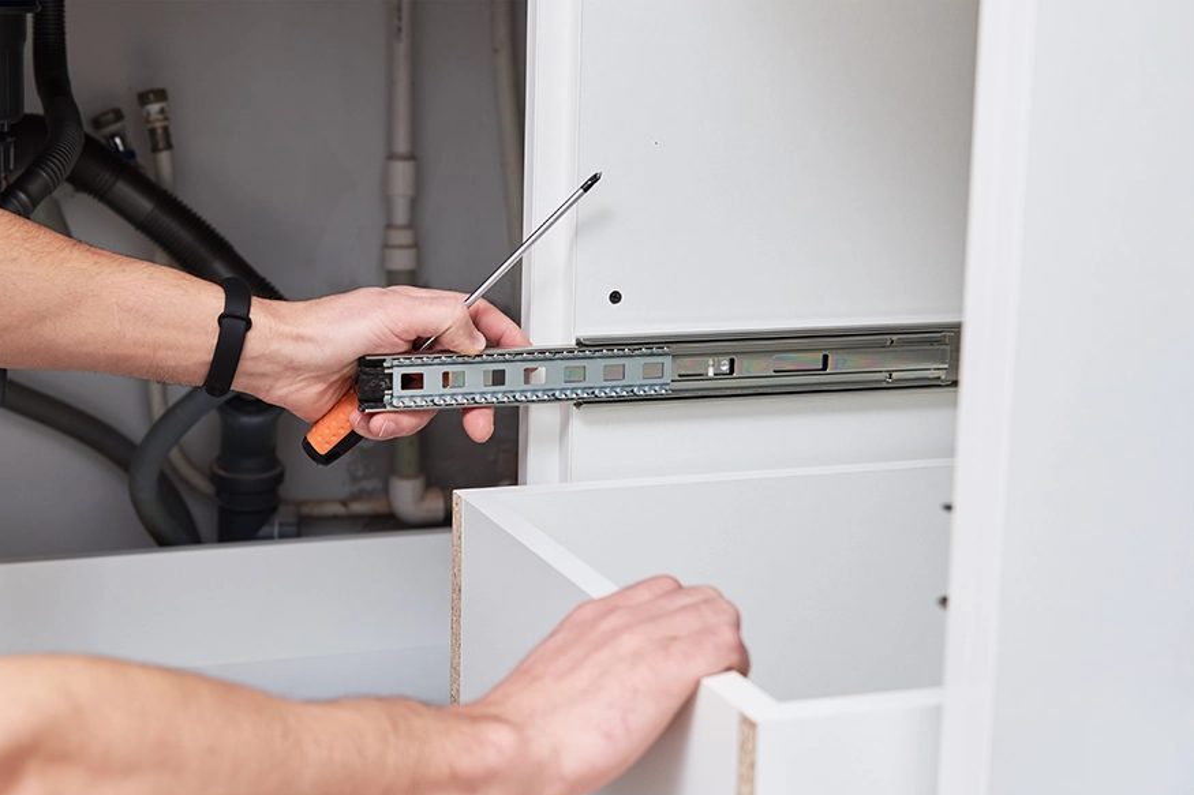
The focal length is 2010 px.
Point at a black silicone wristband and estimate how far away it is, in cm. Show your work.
Position in the image: (229, 336)
Endpoints: (217, 397), (239, 278)
Size in pixels = √((239 - 217)² + (397 - 278)²) = 121 px
True size ≈ 7.4 cm
Depth = focal length × true size / size in pixels = 2010 × 7.4 / 121 = 122.9 cm
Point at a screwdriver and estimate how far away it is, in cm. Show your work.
Position in the image: (339, 416)
Endpoints: (309, 457), (601, 173)
Size in pixels = √((601 - 309)² + (457 - 173)²) = 407 px
True size ≈ 24.5 cm
Depth = focal length × true size / size in pixels = 2010 × 24.5 / 407 = 121.0 cm
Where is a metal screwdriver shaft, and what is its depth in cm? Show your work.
Position in the image: (524, 247)
Endpoints: (418, 349), (601, 172)
Size in pixels = √((601 - 418)² + (349 - 172)²) = 255 px
True size ≈ 14.3 cm
Depth = focal length × true size / size in pixels = 2010 × 14.3 / 255 = 112.7 cm
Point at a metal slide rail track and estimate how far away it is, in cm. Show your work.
Position in the image: (669, 368)
Endpoints: (358, 381), (955, 352)
Size in pixels = √((955 - 358)² + (381 - 352)²) = 598 px
True size ≈ 35.1 cm
Depth = focal length × true size / size in pixels = 2010 × 35.1 / 598 = 118.0 cm
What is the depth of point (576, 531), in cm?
115.9
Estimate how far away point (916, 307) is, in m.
1.25
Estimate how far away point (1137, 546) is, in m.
0.88
